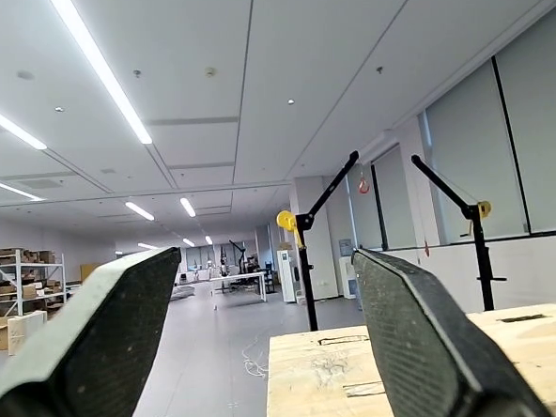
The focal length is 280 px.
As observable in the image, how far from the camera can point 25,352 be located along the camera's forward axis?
0.045 m

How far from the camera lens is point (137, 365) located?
6.6 centimetres

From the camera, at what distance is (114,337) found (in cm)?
5.9

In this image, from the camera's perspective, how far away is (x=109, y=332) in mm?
58

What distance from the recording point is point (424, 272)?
72 mm

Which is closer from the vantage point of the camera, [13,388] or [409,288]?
[13,388]

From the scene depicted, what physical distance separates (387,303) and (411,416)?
25 mm

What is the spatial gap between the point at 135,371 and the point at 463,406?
69 millimetres

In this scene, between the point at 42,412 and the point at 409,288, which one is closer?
the point at 42,412

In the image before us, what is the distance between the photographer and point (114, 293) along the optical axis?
0.195 ft

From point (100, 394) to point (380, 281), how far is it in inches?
2.77

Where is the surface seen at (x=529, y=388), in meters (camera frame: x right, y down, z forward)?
(0.044, 0.031, 0.047)

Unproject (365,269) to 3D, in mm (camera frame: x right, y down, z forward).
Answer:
(28, 19, 89)

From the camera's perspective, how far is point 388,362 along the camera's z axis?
0.240ft

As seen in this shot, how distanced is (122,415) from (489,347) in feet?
0.255

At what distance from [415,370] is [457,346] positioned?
0.014 m

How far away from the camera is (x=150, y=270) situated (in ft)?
0.243

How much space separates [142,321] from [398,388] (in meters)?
0.066

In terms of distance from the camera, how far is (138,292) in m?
0.068

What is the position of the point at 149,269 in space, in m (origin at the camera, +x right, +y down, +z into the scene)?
(-0.034, 0.016, 0.074)
